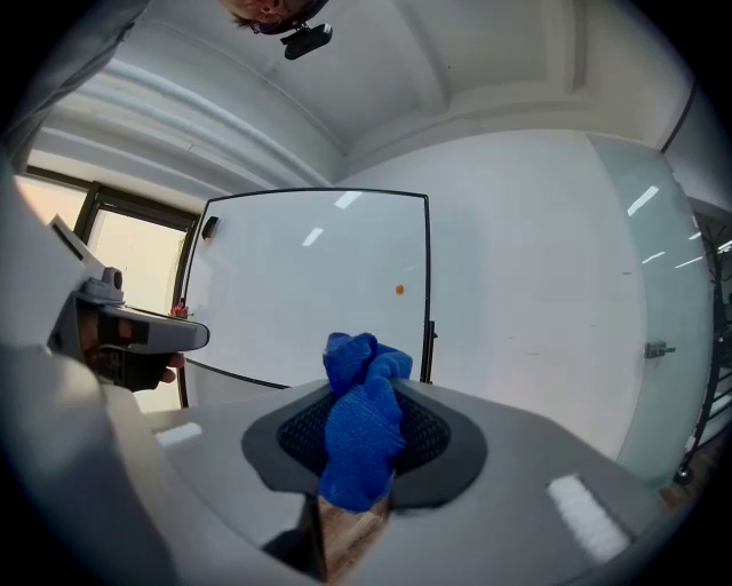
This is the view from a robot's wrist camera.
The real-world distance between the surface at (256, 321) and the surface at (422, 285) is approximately seventy-four centimetres.
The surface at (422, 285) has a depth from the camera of sixty-nine centimetres.
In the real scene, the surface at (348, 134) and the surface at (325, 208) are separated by one hundred ninety-four centimetres, point to point.
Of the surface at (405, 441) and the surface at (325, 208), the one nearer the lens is the surface at (405, 441).
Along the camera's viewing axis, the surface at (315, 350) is sixty-eight centimetres out.
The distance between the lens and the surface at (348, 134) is one hundred seventy-seven centimetres.
